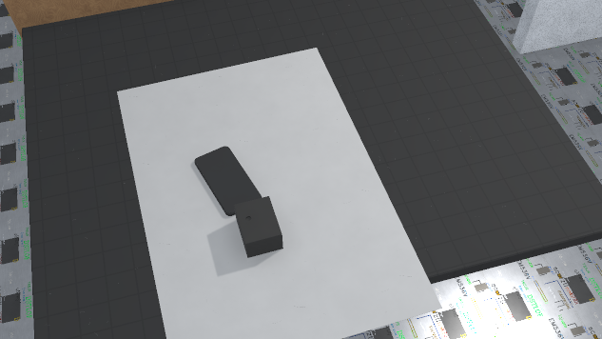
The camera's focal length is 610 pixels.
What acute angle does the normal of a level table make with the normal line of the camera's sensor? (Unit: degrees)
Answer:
39 degrees
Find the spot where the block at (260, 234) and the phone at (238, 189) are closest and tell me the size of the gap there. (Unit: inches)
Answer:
0.4 inches
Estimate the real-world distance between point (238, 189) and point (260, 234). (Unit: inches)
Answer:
5.3 inches
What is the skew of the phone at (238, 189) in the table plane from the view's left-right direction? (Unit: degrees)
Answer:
60 degrees
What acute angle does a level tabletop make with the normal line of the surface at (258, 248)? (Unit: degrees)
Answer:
0 degrees
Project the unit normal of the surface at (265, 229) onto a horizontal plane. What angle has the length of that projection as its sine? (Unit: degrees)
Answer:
0 degrees
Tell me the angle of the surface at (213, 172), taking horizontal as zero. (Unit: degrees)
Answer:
0 degrees
